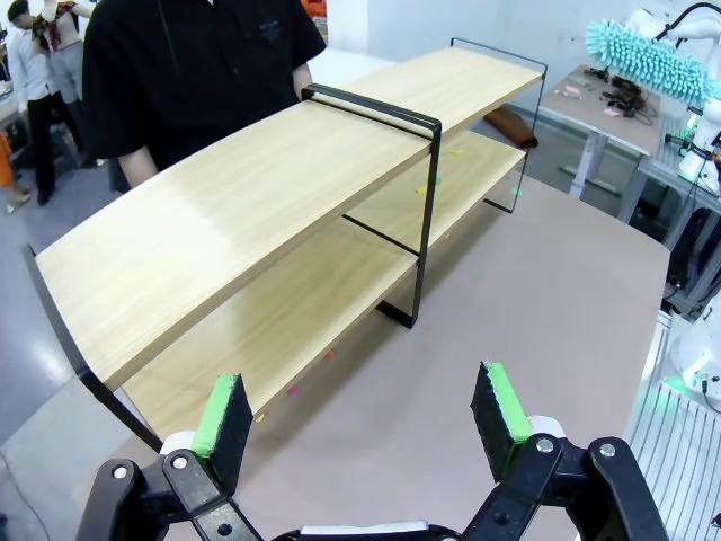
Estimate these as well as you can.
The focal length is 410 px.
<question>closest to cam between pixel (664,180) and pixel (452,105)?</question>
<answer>Pixel (452,105).</answer>
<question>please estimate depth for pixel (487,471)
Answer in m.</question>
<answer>0.504 m.</answer>
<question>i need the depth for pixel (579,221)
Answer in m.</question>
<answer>0.873 m.</answer>
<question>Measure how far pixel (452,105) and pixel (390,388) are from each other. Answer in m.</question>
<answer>0.416 m.</answer>
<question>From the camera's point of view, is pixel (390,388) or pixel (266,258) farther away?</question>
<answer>Pixel (390,388).</answer>
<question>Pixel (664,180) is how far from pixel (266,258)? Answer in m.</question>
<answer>1.814 m.</answer>
